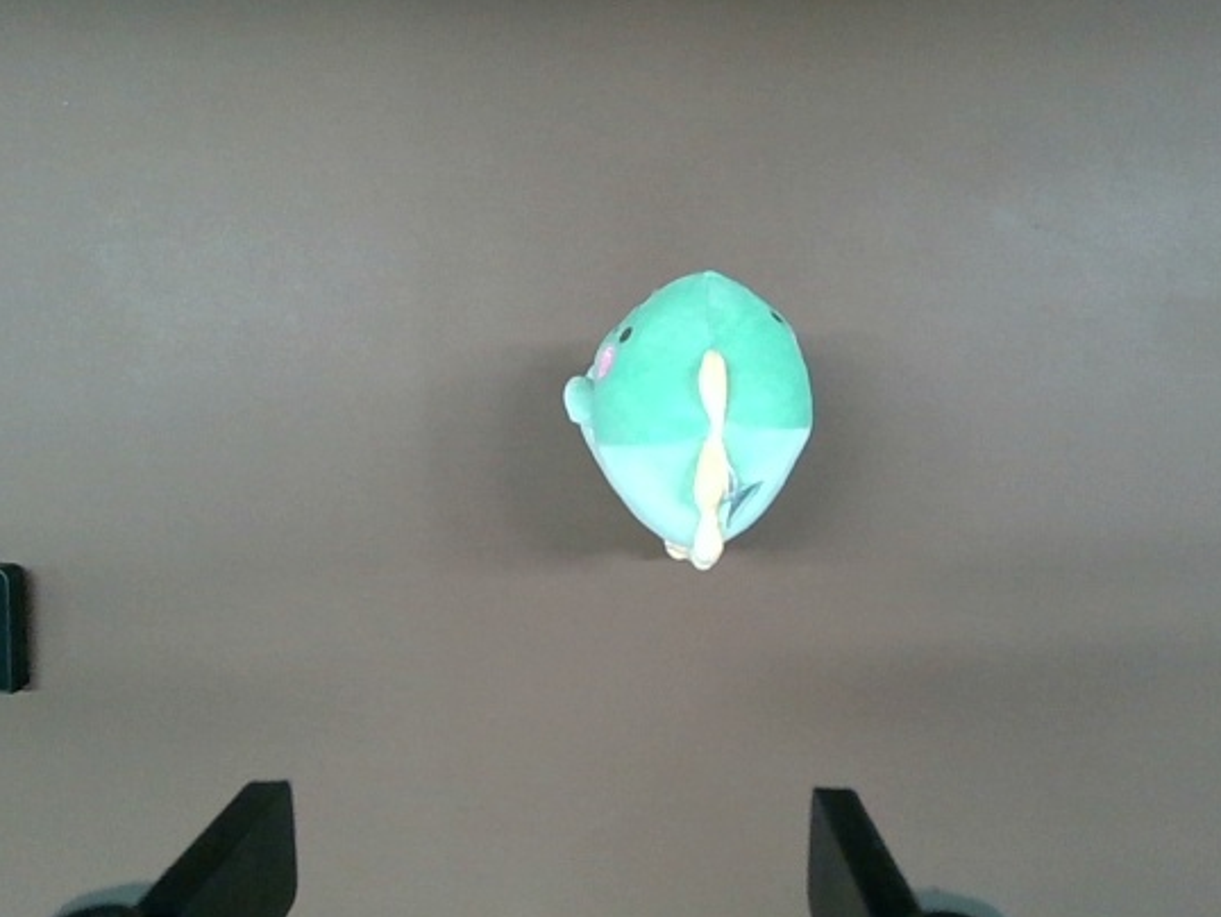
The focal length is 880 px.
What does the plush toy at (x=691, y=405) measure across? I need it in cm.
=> 11.1
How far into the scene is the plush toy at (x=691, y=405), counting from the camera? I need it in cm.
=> 37.4
